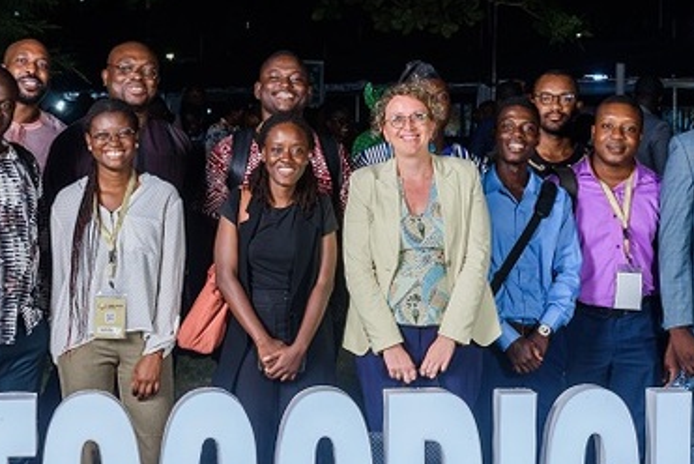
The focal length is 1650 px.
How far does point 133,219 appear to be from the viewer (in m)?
5.55

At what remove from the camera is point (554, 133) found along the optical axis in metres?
6.65

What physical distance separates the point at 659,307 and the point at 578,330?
322mm

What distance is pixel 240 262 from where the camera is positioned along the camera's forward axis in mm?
5714

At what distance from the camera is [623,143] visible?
20.0 ft

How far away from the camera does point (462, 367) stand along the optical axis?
223 inches

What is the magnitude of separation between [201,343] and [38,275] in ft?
2.18

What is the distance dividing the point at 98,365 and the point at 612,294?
6.35 feet

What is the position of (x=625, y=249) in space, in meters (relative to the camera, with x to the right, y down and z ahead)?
(1.05, 0.07, 6.15)

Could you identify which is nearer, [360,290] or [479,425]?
[360,290]

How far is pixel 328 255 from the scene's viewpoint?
5743 millimetres

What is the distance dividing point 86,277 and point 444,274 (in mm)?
1205

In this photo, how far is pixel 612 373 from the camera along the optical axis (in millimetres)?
6254

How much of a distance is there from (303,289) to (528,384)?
109 centimetres

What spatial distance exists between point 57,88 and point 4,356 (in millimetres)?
12040

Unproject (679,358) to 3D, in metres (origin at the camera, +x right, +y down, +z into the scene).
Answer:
(1.19, 0.45, 5.83)

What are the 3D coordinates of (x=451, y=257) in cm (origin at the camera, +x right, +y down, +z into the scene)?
(36, 9, 562)

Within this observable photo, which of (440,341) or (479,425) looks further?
(479,425)

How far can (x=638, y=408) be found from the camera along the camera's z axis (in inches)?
247

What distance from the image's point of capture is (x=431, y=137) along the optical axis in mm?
5729
